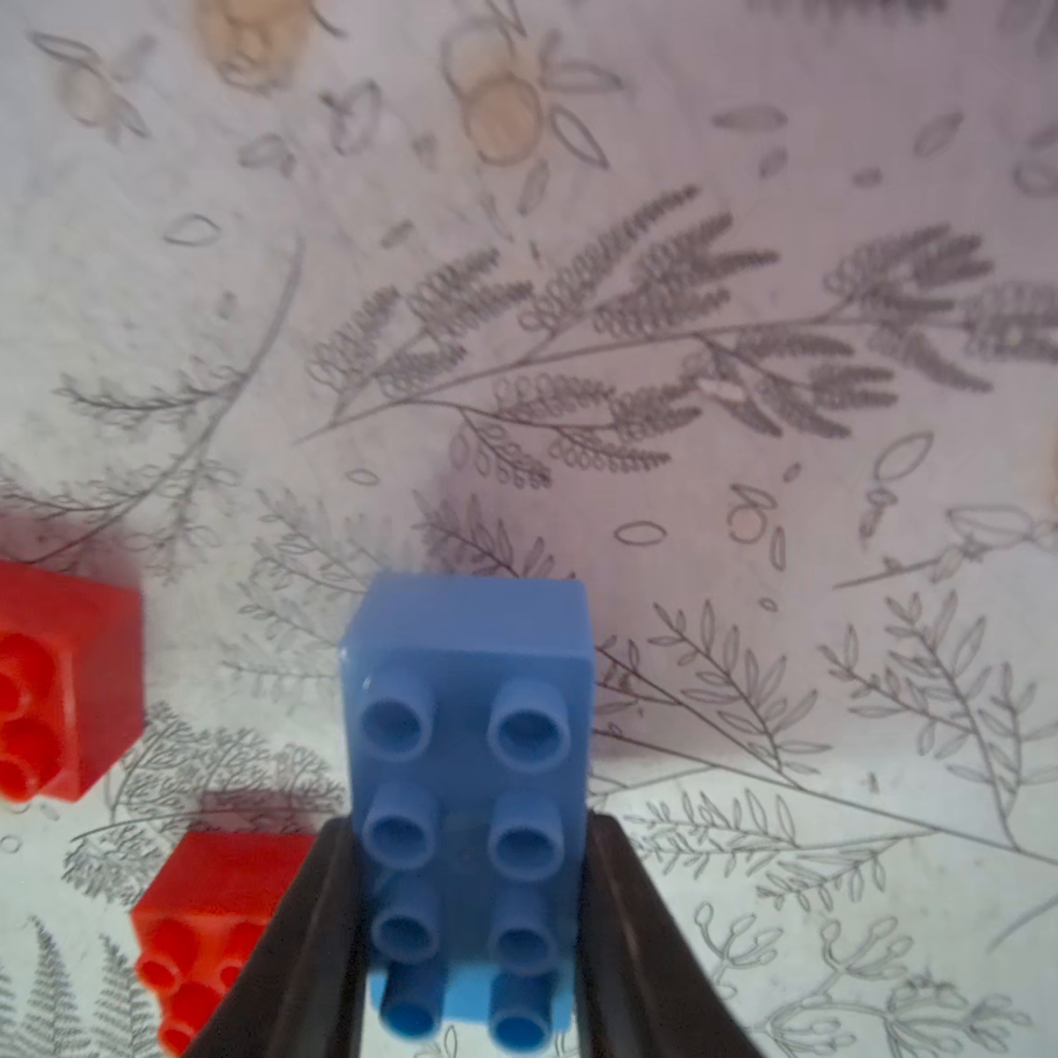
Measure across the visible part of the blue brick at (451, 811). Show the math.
Actual span ≈ 3.2 cm
Edges: (353, 808), (585, 817)
Span in pixels = √((585 − 353)² + (817 − 808)²) = 232 px
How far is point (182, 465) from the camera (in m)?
0.10
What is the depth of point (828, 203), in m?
0.08
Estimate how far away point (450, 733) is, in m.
0.08
